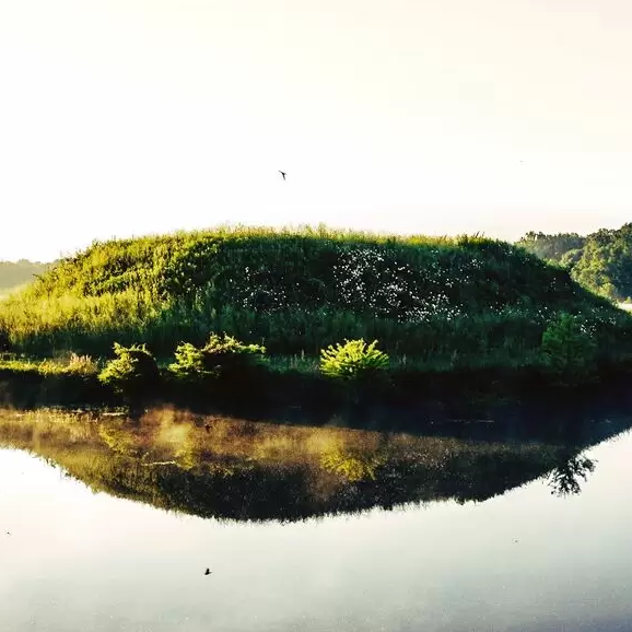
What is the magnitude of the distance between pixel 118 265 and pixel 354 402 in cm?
2071

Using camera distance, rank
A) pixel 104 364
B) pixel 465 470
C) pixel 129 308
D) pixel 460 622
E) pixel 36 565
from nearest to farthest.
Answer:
pixel 460 622 → pixel 36 565 → pixel 465 470 → pixel 104 364 → pixel 129 308

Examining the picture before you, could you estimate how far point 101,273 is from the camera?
1520 inches

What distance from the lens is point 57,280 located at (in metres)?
39.7

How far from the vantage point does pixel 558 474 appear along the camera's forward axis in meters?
16.6

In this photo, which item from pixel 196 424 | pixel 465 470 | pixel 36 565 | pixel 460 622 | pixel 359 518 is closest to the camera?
pixel 460 622

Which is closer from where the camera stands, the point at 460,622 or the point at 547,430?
the point at 460,622

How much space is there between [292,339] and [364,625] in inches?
808

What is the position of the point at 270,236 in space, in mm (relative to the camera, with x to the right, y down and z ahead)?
(-2473, -4287, 41437)

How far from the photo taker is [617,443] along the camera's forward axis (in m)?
20.2

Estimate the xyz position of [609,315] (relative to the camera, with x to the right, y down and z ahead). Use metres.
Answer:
(14.85, -0.01, 39.38)

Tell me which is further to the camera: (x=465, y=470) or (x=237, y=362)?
(x=237, y=362)

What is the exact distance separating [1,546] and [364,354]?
13.6m

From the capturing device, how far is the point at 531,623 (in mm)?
9212

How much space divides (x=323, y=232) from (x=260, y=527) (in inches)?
1270

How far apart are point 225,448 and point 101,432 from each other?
12.0 ft

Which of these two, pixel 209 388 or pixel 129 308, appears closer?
pixel 209 388

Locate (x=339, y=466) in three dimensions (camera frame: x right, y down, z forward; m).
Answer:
(0.50, 3.22, 16.33)

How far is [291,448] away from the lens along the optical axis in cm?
1796

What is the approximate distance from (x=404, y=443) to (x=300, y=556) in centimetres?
781

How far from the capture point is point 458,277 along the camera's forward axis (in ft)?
130

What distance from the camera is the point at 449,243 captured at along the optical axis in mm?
44804

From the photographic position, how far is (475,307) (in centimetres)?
3607
